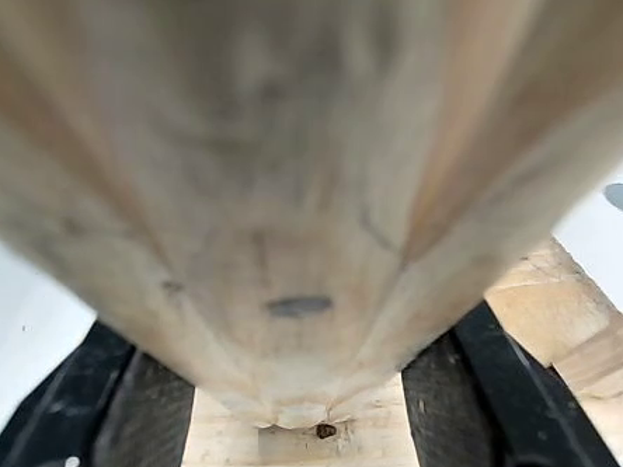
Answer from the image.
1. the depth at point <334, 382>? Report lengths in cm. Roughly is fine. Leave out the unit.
7
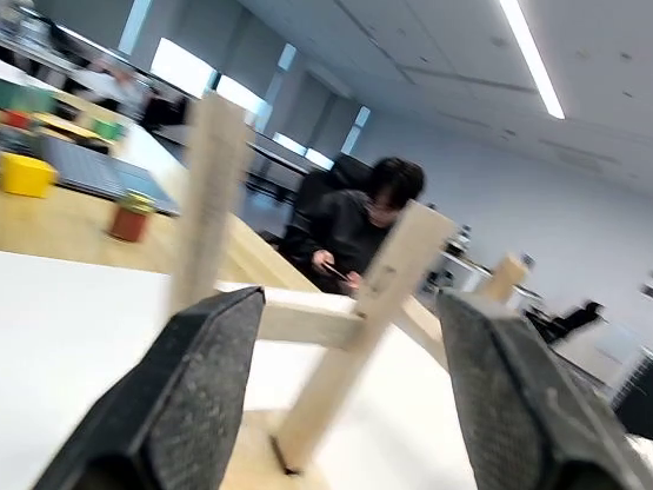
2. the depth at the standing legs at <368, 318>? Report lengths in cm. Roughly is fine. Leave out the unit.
25
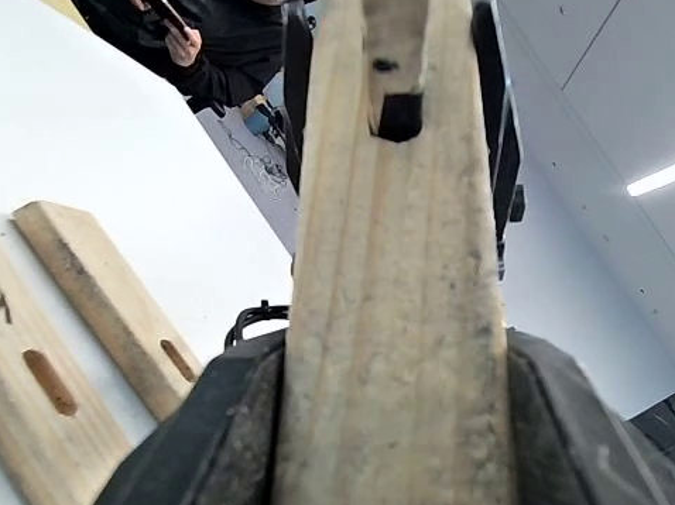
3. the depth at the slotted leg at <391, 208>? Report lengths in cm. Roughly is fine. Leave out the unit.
9
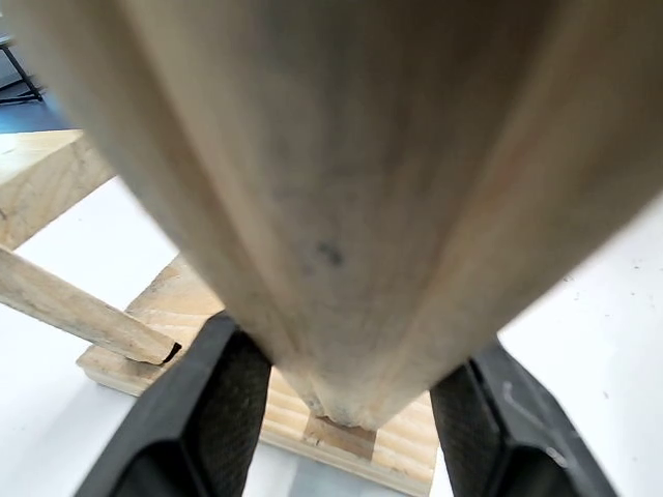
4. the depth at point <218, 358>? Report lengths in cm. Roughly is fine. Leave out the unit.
6
